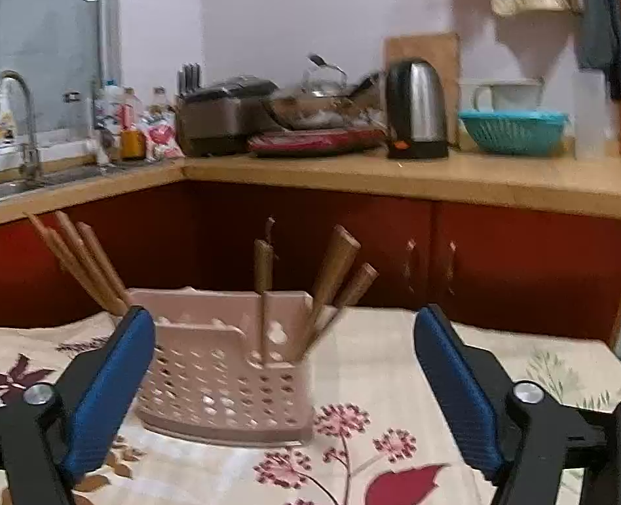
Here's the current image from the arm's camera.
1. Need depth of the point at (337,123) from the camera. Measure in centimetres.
roughly 103.9 cm
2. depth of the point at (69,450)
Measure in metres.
roughly 0.065 m
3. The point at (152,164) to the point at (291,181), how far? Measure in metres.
roughly 0.528 m
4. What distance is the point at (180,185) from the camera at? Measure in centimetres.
roughly 110.4 cm
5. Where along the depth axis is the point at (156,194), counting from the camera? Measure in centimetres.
roughly 104.1 cm
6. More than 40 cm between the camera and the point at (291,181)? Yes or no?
yes
